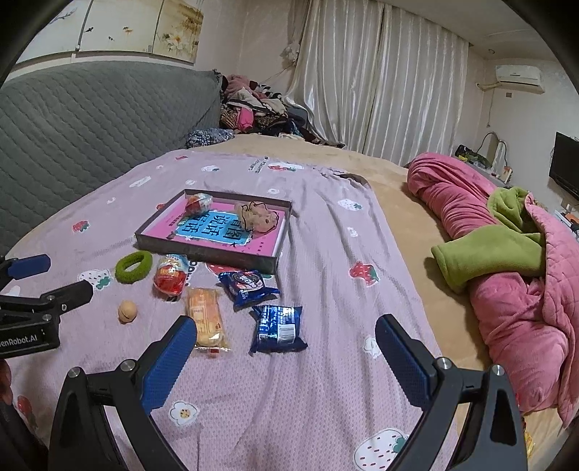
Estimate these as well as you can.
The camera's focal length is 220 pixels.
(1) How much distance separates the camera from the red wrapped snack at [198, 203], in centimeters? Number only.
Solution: 48.2
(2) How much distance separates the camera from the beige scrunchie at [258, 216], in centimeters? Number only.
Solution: 45.6
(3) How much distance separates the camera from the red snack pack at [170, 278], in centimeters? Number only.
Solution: 29.3
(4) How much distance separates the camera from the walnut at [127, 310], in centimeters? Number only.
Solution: 24.8
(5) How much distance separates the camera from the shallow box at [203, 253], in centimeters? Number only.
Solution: 38.4
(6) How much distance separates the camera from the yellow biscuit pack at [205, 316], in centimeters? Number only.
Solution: 25.5
